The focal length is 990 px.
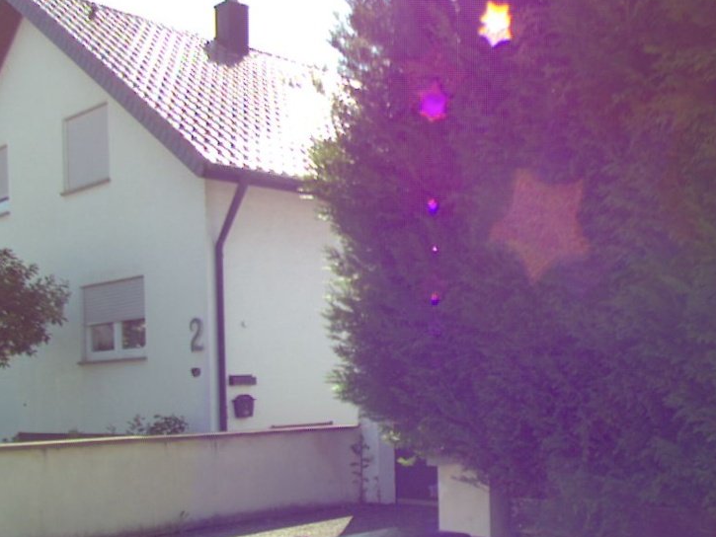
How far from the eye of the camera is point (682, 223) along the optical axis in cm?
311

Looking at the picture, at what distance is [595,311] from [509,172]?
0.58 meters

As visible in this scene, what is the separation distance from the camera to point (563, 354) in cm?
359

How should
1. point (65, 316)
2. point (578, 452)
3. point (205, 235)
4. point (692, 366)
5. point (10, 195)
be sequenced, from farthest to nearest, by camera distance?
point (10, 195) → point (65, 316) → point (205, 235) → point (578, 452) → point (692, 366)

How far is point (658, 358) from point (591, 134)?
798mm

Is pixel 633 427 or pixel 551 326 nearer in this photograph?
pixel 633 427

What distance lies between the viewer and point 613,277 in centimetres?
341

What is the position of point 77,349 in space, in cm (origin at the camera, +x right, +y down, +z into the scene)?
(-458, 135, 1652)

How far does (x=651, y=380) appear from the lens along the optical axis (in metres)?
3.32

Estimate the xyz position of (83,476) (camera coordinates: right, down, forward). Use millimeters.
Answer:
(-2529, 1889, 9159)

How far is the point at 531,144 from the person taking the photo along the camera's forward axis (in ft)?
11.6

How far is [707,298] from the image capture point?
10.5 feet

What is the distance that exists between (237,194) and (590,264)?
11.4 meters

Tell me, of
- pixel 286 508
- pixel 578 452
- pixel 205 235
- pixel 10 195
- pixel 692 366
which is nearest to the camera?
pixel 692 366

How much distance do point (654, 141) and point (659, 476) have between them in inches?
43.1

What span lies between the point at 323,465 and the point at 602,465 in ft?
26.2

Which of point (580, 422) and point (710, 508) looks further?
point (580, 422)

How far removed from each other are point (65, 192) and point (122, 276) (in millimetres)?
2435

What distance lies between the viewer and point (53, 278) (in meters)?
17.2

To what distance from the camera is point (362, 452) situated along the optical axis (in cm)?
1152

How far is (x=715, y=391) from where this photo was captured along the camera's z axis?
3158 millimetres

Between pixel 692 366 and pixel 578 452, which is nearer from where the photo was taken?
pixel 692 366

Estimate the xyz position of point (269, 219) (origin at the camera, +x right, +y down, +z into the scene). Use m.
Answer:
(-1.28, -0.67, 14.90)
